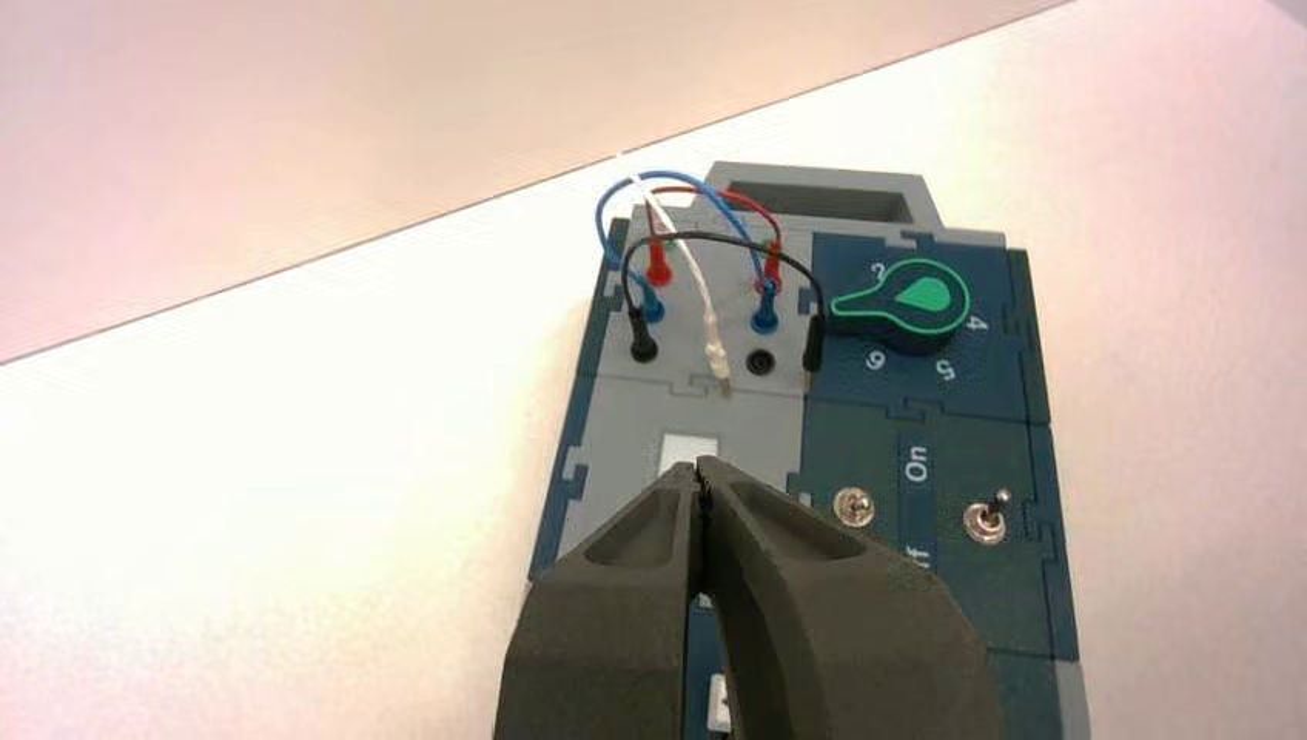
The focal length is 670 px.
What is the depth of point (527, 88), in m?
0.452
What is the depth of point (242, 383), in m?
0.439
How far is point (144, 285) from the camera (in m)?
0.462
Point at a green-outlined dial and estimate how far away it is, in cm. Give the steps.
Position in the image: (914, 307)
Edges: (888, 344), (916, 257)
Apparent size = √((916 − 888)² + (344 − 257)²) = 91 px
True size ≈ 4.4 cm
Depth = focal length × true size / apparent size = 670 × 4.4 / 91 = 32.4 cm
